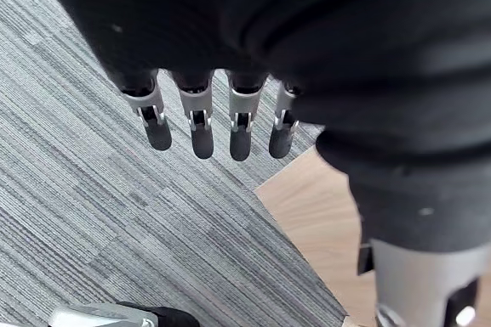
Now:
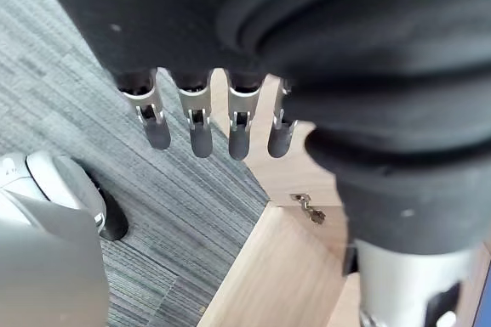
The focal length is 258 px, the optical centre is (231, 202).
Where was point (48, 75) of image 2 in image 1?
[148, 205]
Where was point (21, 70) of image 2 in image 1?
[129, 203]
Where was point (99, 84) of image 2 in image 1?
[186, 208]
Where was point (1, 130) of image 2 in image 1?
[107, 254]
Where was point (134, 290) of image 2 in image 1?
out of view
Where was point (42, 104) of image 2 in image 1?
[141, 230]
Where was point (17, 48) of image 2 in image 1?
[128, 186]
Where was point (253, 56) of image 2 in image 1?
on the gripper
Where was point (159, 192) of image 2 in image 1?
[232, 307]
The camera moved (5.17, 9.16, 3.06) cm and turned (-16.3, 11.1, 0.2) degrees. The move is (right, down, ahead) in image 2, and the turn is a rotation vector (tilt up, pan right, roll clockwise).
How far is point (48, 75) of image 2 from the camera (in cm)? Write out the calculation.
Same point in image 1: (148, 205)
Lens distortion: small
Corrected for the turn = (148, 205) rotated by (16.3, -11.1, -0.2) degrees = (83, 127)
Disparity in y = 127 − 75 = 52 px
Pixels from centre = 127 − 202 = -75 px
Depth = (focal length × move down − pixels from centre × move ahead) ÷ disparity = (258 × 9.16 − (-75) × 3.06) ÷ 52 = (2363.28 − (-229.5)) ÷ 52 = 2592.78 ÷ 52 = 49.9 cm
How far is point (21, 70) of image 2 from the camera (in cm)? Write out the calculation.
Same point in image 1: (129, 203)
Lens distortion: small
Corrected for the turn = (129, 203) rotated by (16.3, -11.1, -0.2) degrees = (59, 124)
Disparity in y = 124 − 70 = 54 px
Pixels from centre = 124 − 202 = -78 px
Depth = (focal length × move down − pixels from centre × move ahead) ÷ disparity = (258 × 9.16 − (-78) × 3.06) ÷ 54 = (2363.28 − (-238.68)) ÷ 54 = 2601.96 ÷ 54 = 48.2 cm
